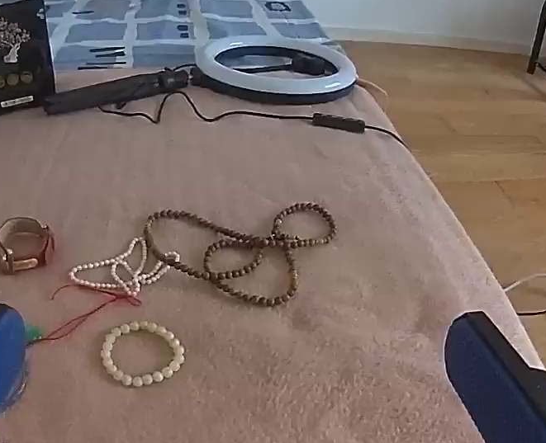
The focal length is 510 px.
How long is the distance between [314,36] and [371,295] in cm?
70.9

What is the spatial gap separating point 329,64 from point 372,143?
9.17 inches

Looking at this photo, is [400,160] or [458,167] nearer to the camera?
[400,160]

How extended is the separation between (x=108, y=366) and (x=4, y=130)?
0.395 metres

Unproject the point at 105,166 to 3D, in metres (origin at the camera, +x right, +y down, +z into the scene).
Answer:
(-0.185, -0.059, 0.540)

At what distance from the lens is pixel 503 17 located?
1.914 metres

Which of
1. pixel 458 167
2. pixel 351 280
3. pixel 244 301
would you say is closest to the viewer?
pixel 244 301

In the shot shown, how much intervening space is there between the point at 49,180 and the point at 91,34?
0.532 m

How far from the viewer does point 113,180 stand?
523 millimetres

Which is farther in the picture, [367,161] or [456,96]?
[456,96]

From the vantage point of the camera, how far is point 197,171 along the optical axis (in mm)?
548

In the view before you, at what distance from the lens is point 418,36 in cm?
192.9

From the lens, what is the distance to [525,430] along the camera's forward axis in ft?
0.261

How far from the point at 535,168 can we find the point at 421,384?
1.120 meters

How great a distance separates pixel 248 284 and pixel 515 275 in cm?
71.9

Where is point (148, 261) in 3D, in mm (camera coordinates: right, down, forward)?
(-108, 36, 436)

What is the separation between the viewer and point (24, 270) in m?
0.404

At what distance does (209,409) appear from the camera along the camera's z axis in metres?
0.331

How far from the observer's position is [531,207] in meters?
1.117

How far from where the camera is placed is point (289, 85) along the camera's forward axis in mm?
682

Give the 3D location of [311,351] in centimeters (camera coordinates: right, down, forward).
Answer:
(3.0, 9.9, 37.7)

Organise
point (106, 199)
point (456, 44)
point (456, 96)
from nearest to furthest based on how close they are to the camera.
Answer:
point (106, 199), point (456, 96), point (456, 44)

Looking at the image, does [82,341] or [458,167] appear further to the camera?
[458,167]
